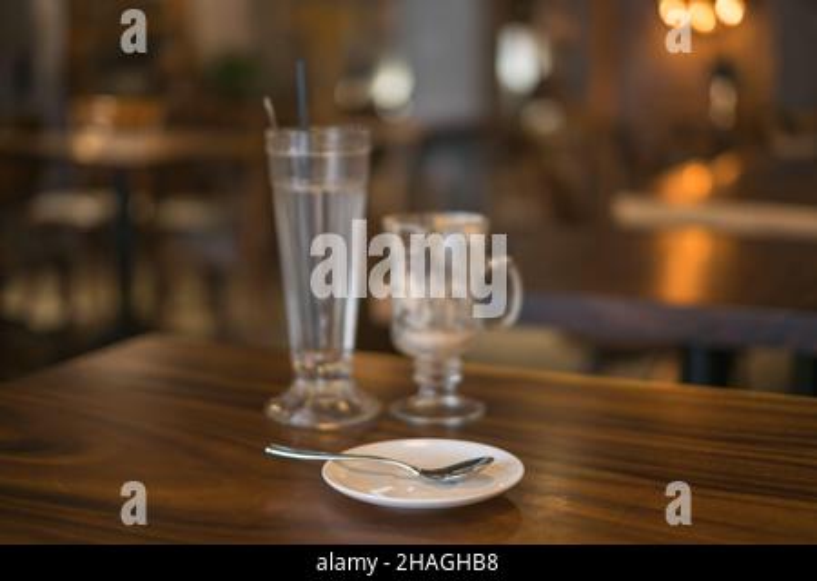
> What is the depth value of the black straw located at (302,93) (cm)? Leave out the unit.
124.7
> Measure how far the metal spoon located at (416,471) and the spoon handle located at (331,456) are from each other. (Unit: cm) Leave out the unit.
5.5
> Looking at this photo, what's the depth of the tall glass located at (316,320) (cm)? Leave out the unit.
123.4
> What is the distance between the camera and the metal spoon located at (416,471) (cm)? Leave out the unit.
108.9
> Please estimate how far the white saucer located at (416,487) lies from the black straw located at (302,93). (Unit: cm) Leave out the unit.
31.4
